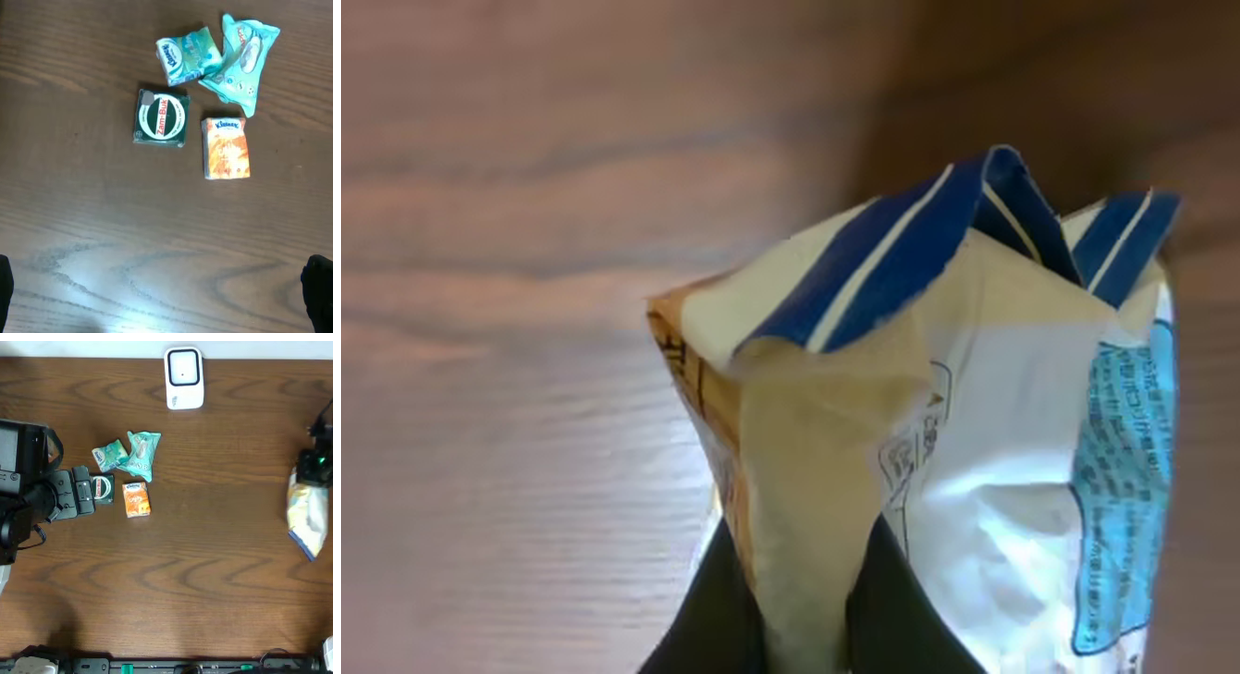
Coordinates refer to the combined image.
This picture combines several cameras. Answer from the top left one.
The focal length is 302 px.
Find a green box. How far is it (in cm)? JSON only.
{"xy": [162, 118], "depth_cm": 36.1}
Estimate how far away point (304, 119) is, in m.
0.404
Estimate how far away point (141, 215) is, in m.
0.375
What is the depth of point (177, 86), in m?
0.390
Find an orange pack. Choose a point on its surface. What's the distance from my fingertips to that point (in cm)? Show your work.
Where the fingertips would meet: pixel (152, 273), depth ≈ 9.5 cm
Orange pack: pixel (228, 147), depth ≈ 35.7 cm
Forward = object depth - fingertip depth = 35.7 - 9.5 = 26.2 cm
Right of the fingertips ≈ 8.7 cm
Down from the fingertips ≈ -5.7 cm
Straight-line distance = √(forward² + right² + down²) = √(26.2² + 8.7² + (-5.7)²) = 28.2 cm
